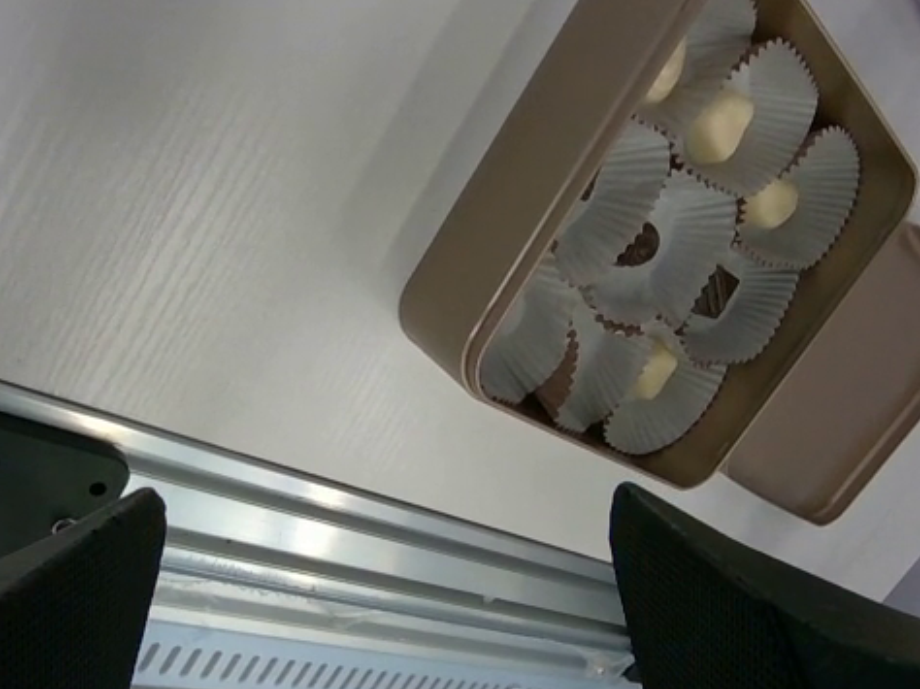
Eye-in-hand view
1. What is the separation between the fingertips and the white paper cup @ <693, 216>, in centimeters? Just the number.
26.6
